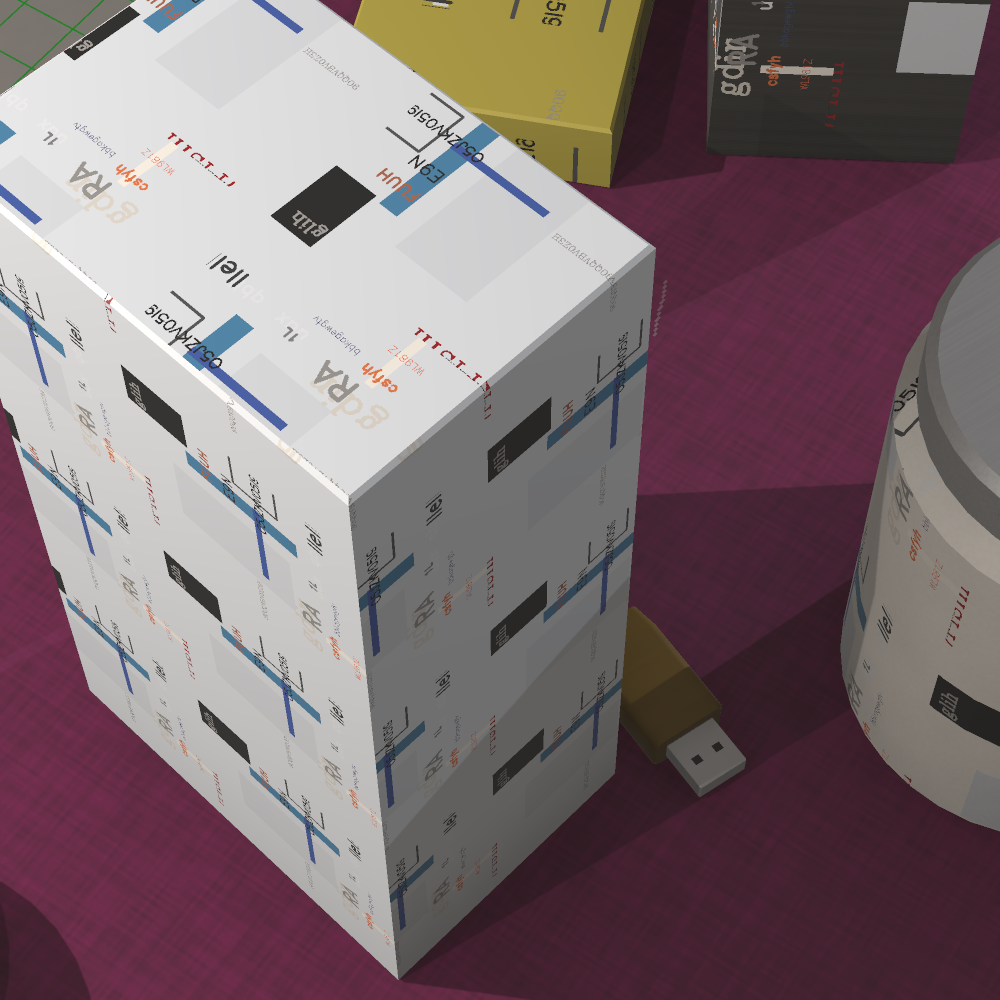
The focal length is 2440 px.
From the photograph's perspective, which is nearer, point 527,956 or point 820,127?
point 527,956

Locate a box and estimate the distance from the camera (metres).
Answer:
(326, 443), 0.345 metres

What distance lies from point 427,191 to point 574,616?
0.319 feet

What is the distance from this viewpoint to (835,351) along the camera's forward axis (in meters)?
0.573

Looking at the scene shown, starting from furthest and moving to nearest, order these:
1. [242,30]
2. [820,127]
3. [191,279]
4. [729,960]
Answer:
[820,127] → [729,960] → [242,30] → [191,279]

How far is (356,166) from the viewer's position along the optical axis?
373mm

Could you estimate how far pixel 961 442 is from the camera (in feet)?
1.390

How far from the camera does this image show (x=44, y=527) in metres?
0.466

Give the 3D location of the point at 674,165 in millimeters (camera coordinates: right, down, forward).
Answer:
(43, -83, 604)

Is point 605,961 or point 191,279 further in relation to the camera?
point 605,961

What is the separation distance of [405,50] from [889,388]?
14.4cm

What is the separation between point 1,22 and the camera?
1.779 m

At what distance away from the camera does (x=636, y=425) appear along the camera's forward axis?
15.84 inches

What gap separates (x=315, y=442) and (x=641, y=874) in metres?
0.186

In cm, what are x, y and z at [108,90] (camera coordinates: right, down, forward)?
(-6.1, -6.4, 38.2)

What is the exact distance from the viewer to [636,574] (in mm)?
540

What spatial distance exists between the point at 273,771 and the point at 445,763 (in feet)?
0.136

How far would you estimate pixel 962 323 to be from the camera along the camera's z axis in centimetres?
43.7
